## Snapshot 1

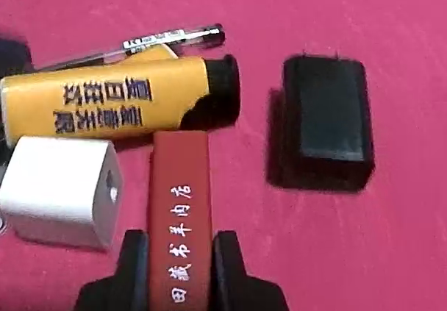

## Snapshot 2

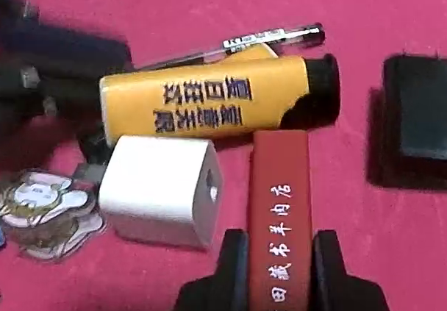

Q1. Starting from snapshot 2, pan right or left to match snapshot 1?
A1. right

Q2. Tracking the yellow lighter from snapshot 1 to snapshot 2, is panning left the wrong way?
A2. yes

